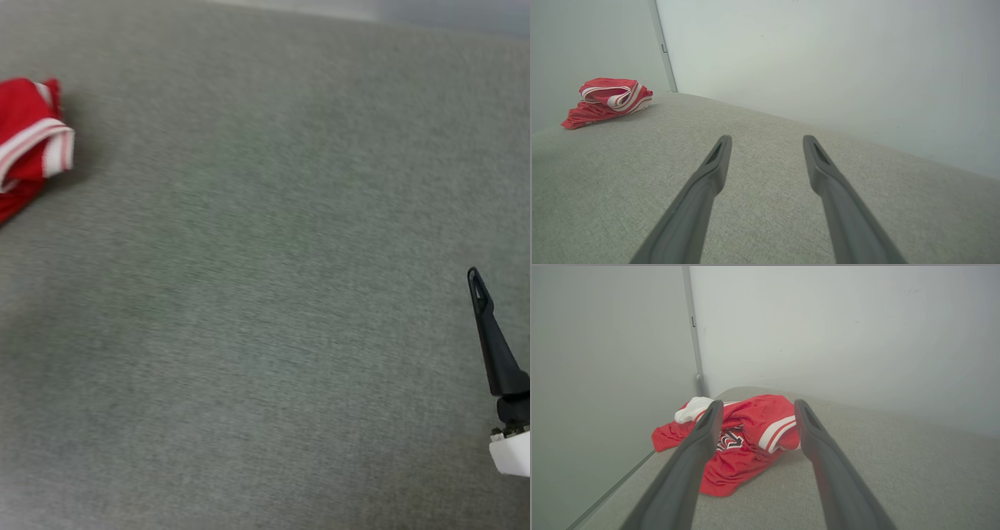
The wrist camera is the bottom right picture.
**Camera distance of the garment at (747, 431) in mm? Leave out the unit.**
221

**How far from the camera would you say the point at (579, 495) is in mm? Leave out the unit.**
407

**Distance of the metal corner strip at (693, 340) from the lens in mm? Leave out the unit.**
678

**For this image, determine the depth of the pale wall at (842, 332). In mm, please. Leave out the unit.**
520

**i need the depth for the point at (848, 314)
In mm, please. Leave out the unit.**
493

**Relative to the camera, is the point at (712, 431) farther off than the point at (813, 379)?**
no

